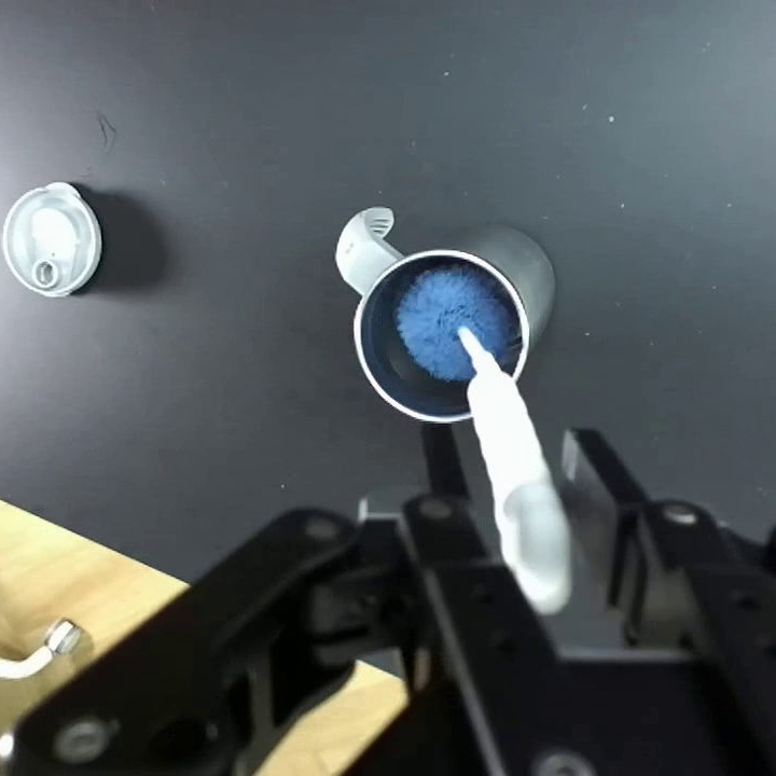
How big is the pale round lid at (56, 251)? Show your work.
Real size: about 9.3 cm
Edges: (27, 192), (77, 291)
Apparent size = sqrt((77 - 27)^2 + (291 - 192)^2) = 111 px
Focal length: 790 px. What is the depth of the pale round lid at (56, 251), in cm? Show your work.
Depth = focal length * real size / apparent size = 790 * 9.3 / 111 = 66.2 cm
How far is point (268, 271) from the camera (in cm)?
64.2
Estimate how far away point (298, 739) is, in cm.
160.6
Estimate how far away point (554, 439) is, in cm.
61.7
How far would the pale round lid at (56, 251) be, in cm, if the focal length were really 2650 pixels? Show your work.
Depth = focal length * real size / apparent size = 2650 * 9.3 / 111 = 222.0 cm
